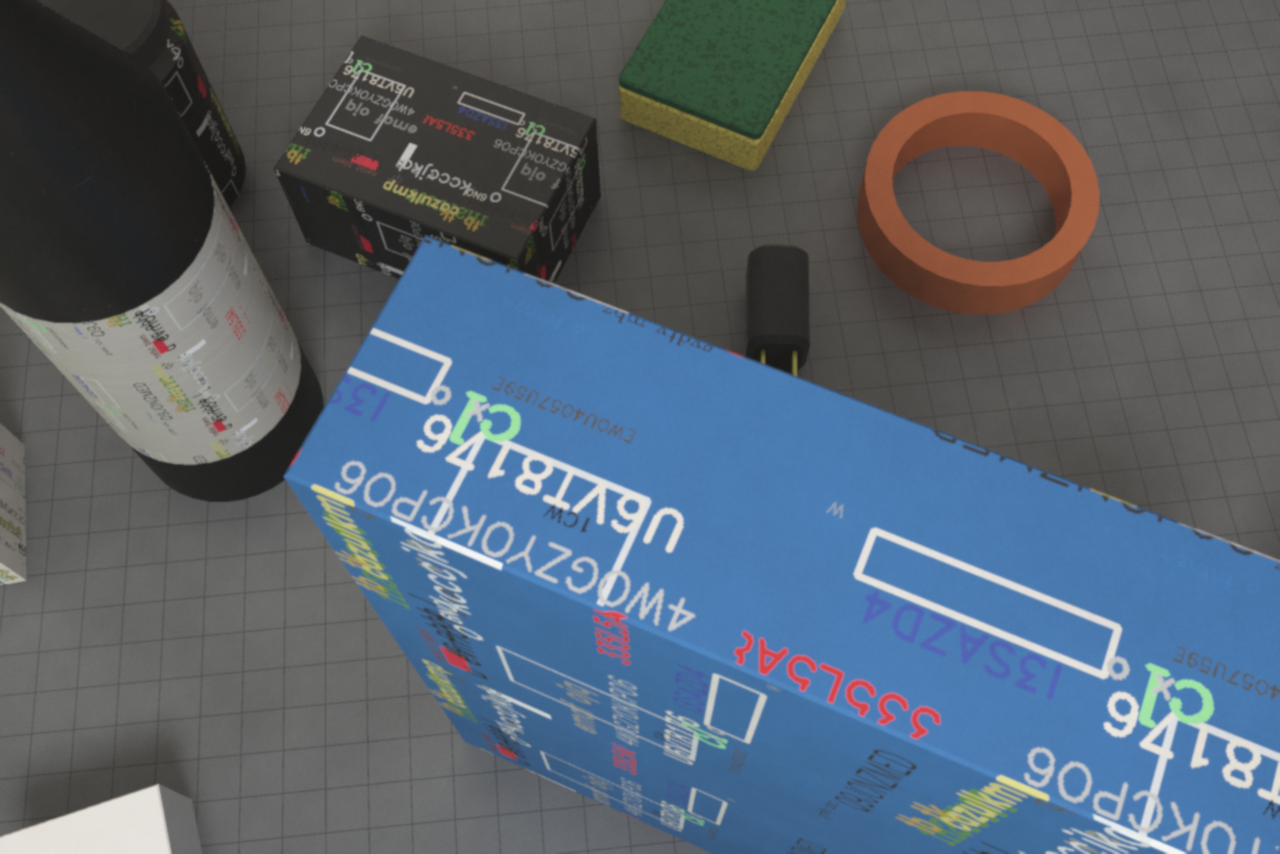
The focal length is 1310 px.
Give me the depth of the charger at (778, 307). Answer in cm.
I'd say 52.6 centimeters.
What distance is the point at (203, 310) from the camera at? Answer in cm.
It's about 41.7 centimeters away.
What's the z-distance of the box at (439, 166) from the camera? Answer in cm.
Around 52.5 centimeters.
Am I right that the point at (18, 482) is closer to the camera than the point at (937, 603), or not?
No
